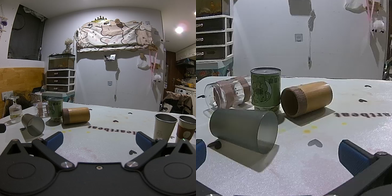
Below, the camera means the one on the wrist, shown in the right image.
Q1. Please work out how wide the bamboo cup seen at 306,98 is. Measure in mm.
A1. Around 67 mm.

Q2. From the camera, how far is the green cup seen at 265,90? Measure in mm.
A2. Around 454 mm.

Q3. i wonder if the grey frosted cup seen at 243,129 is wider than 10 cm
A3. No.

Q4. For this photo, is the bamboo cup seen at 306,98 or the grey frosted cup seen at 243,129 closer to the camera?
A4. The grey frosted cup.

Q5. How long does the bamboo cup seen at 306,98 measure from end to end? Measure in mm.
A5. Around 135 mm.

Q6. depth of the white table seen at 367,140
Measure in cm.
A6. Around 36.5 cm.

